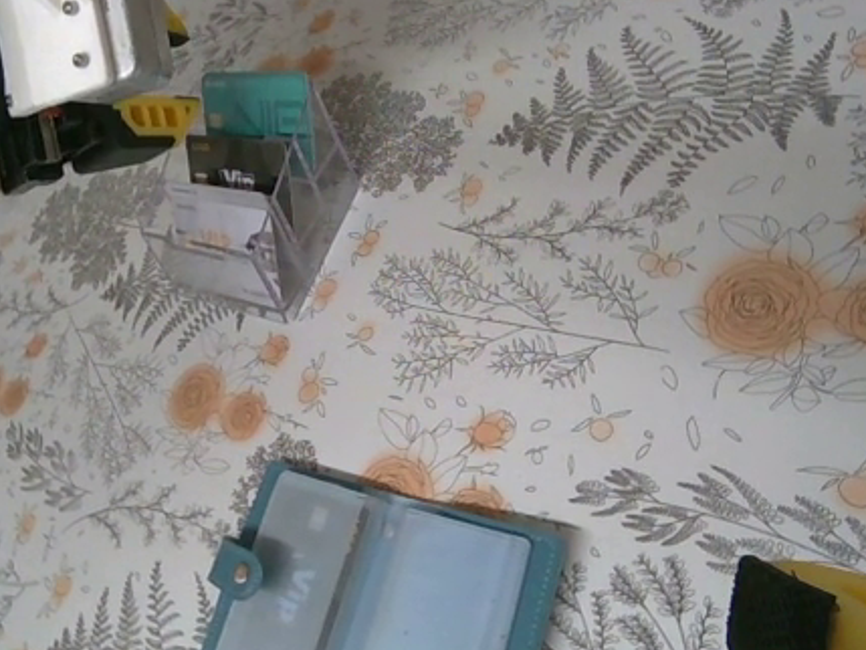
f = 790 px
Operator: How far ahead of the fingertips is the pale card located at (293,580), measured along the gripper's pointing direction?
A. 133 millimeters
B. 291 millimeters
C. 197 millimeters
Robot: C.
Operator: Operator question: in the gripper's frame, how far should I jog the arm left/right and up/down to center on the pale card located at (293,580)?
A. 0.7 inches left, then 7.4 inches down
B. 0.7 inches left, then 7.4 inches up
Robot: A.
